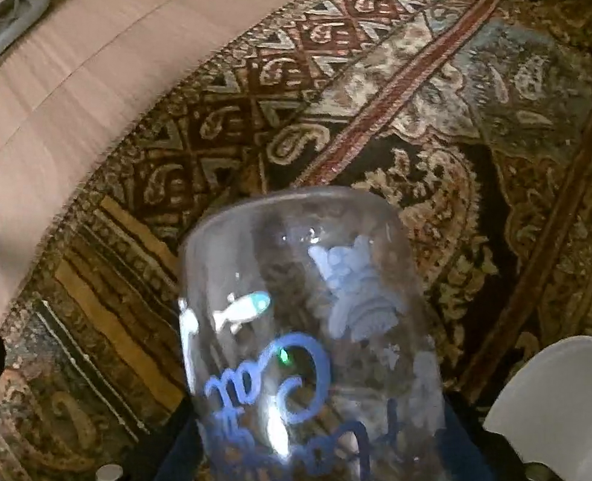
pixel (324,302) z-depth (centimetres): 7.4
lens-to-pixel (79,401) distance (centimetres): 13.1
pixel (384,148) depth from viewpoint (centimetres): 16.1
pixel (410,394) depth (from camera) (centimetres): 7.2
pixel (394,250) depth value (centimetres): 8.4
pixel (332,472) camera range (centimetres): 6.4
